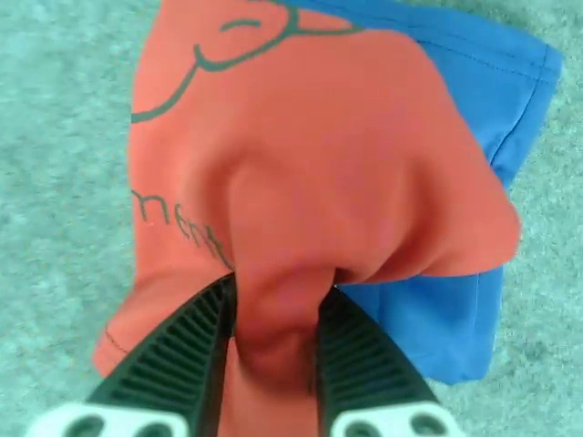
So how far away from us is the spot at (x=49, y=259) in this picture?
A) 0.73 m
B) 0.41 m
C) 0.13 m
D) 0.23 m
D) 0.23 m
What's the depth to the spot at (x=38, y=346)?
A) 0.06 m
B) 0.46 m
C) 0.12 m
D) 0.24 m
D) 0.24 m
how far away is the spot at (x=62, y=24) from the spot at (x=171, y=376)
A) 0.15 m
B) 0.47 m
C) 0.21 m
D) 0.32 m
C) 0.21 m
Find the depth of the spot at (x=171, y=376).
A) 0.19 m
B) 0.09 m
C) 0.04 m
B) 0.09 m
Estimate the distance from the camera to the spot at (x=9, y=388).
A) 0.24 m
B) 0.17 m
A) 0.24 m
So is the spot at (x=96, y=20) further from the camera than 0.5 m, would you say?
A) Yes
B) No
B) No
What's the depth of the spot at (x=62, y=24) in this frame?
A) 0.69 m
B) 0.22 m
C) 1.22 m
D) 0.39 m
B) 0.22 m
